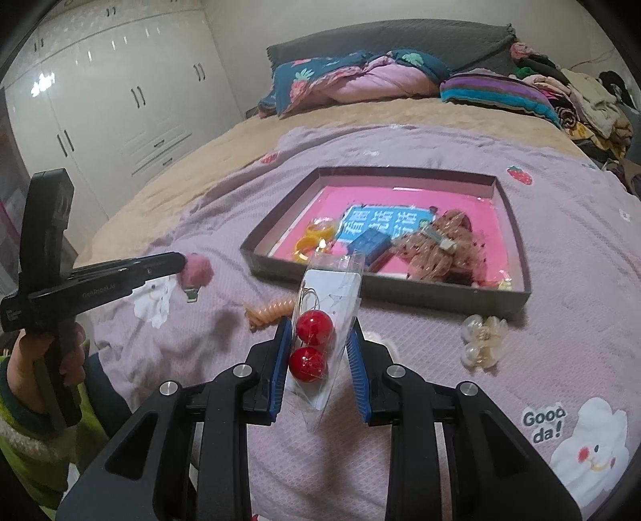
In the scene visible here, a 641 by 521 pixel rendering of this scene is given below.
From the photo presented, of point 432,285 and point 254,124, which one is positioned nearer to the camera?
point 432,285

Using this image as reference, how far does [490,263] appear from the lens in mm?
222

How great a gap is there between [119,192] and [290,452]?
2.264m

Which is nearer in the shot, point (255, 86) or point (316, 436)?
point (316, 436)

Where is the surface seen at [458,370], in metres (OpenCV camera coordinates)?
(0.112, 0.086, 0.161)

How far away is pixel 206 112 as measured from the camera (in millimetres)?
2070

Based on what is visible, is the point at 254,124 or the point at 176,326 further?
the point at 254,124

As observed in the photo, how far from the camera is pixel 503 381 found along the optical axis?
139 millimetres

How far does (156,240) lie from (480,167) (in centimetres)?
65.3

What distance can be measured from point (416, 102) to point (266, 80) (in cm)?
194.1

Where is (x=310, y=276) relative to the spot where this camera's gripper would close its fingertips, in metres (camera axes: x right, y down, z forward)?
(-0.005, -0.029, 0.006)

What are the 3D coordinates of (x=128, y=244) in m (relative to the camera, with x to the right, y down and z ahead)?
(-0.513, -0.052, 0.519)

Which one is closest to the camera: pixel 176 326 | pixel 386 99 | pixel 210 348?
pixel 210 348

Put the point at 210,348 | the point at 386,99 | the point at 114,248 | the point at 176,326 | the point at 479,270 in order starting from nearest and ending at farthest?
the point at 479,270 → the point at 210,348 → the point at 176,326 → the point at 114,248 → the point at 386,99

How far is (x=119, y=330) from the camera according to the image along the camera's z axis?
28.3cm

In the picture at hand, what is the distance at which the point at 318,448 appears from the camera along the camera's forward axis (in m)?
0.144

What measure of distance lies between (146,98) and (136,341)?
2371 millimetres

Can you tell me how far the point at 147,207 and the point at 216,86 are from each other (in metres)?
2.293

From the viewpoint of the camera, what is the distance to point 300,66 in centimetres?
106.0

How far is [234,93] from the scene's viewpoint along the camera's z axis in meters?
2.289

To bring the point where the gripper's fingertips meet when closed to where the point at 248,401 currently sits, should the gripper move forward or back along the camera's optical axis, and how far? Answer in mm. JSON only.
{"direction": "back", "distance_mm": 63}

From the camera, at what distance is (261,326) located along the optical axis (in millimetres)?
243

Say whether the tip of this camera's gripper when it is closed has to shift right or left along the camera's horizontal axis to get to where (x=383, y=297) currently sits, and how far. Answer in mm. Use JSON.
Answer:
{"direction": "right", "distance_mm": 60}

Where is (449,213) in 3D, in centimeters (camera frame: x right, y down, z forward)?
(14.4, -5.5, 23.9)

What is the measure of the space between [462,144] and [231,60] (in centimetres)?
282.7

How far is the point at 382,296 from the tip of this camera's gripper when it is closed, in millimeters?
109

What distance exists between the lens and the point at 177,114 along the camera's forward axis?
1784 mm
